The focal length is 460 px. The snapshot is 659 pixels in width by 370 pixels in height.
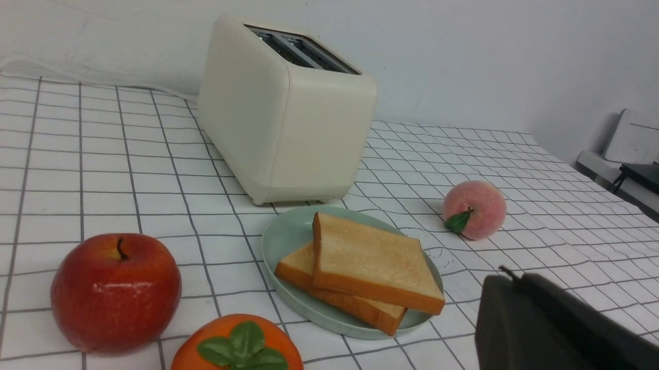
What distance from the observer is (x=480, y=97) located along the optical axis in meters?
0.97

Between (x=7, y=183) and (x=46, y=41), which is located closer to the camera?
(x=7, y=183)

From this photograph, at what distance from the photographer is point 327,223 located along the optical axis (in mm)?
452

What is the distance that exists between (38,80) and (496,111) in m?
0.84

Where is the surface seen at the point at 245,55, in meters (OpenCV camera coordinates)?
(-0.091, -0.142, 0.490)

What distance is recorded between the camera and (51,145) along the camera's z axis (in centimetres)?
52.2

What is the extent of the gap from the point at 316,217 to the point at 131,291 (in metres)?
0.21

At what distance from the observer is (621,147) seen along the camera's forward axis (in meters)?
1.16

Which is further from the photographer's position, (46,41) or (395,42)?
(395,42)

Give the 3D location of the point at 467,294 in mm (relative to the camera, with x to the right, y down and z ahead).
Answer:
(144, 111, 499)

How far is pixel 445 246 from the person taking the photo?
567 millimetres

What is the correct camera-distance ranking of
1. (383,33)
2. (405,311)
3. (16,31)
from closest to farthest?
(405,311)
(16,31)
(383,33)

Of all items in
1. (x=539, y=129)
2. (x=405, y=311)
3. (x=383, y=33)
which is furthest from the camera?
(x=539, y=129)

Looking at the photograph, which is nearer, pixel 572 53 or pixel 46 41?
pixel 46 41

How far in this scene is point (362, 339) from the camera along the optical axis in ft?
1.31

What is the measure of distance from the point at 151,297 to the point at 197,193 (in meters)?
0.23

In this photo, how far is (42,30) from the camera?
63.3cm

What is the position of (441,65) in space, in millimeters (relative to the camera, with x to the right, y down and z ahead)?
(208, -240, 888)

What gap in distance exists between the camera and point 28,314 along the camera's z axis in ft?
1.05

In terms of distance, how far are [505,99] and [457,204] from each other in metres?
0.51

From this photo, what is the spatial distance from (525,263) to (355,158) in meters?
0.26

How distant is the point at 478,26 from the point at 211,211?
25.03 inches

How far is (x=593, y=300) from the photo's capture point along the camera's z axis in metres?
0.56
